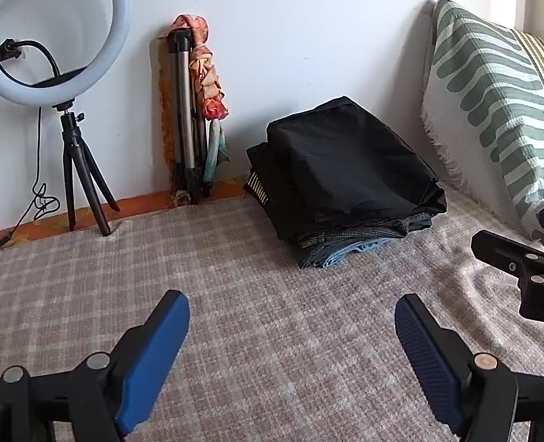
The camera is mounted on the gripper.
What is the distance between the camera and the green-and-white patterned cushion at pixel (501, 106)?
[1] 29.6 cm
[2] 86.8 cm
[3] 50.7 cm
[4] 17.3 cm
[3] 50.7 cm

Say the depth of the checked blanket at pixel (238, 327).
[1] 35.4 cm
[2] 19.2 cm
[1] 35.4 cm

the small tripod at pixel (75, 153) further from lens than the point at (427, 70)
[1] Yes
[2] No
[2] No

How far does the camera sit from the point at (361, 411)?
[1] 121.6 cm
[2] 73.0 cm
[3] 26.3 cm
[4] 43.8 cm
[3] 26.3 cm

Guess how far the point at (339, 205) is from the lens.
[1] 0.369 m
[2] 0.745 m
[1] 0.369 m

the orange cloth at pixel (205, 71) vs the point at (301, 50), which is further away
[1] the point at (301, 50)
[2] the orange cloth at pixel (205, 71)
[1] the point at (301, 50)

